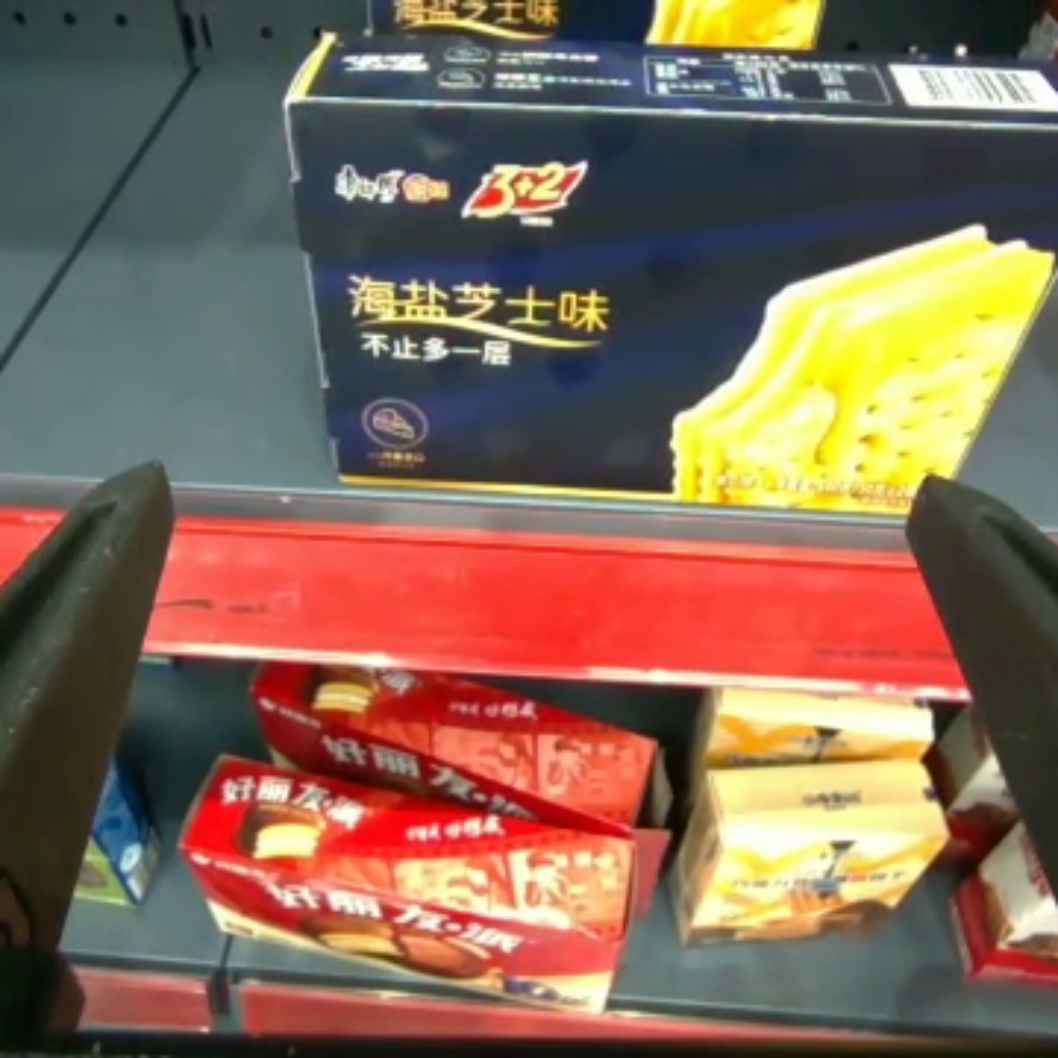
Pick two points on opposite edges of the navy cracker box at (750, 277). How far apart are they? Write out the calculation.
True size ≈ 15.1 cm
Opposite edges: (310, 254), (1044, 293)
Apparent size = √((1044 - 310)² + (293 - 254)²) = 735 px
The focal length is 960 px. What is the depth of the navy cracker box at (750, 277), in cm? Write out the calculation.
Distance = focal length × true size / apparent size = 960 × 15.1 / 735 = 19.7 cm
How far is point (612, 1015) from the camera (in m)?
0.529
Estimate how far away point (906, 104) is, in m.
0.177
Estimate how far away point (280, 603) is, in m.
0.254
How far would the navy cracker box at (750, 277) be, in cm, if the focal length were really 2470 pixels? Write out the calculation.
Distance = focal length × true size / apparent size = 2470 × 15.1 / 735 = 50.7 cm
